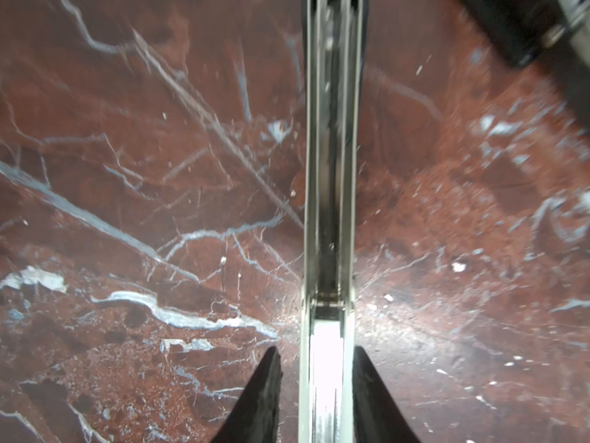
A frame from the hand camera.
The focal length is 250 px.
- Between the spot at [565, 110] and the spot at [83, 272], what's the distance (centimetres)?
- 29.1 centimetres
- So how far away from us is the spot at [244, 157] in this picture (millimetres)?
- 144 millimetres
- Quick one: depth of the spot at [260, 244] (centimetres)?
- 15.1 centimetres
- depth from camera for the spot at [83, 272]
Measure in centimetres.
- 17.5 centimetres
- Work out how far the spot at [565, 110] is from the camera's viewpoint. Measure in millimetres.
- 112 millimetres
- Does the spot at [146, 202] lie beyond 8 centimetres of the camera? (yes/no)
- yes
